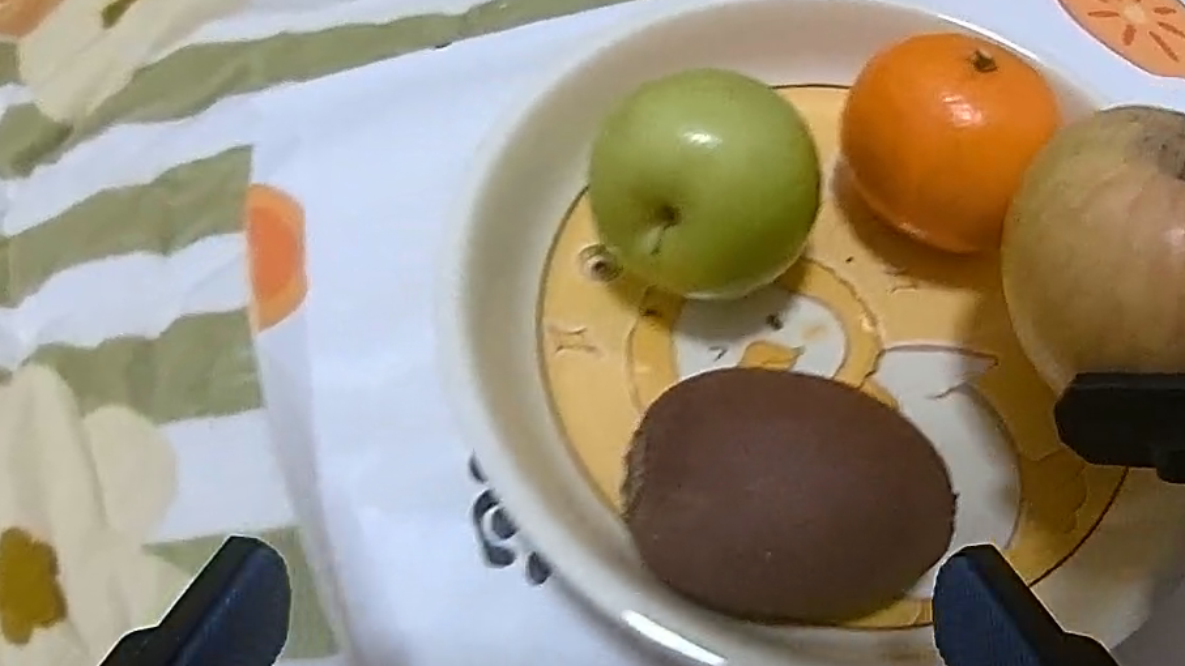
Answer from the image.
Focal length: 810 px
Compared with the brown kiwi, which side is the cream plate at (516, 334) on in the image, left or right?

left

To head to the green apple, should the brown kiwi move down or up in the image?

up

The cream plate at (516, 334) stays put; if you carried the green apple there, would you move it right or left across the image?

left

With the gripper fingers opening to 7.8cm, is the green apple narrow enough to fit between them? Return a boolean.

true

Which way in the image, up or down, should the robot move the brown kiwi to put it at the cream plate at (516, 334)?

up

